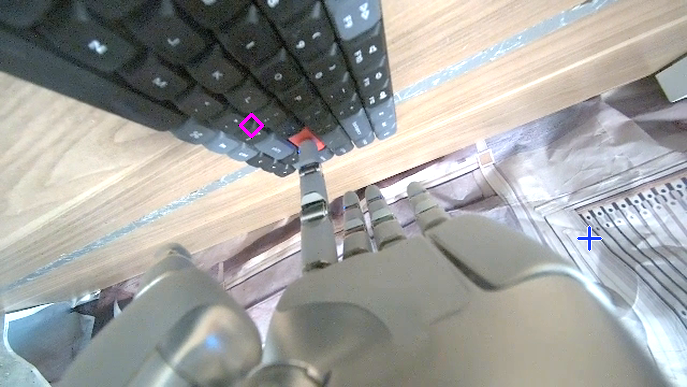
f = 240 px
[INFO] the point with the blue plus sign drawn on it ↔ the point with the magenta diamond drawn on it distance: 19.2 inches
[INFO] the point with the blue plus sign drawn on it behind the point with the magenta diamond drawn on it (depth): 8.9 inches
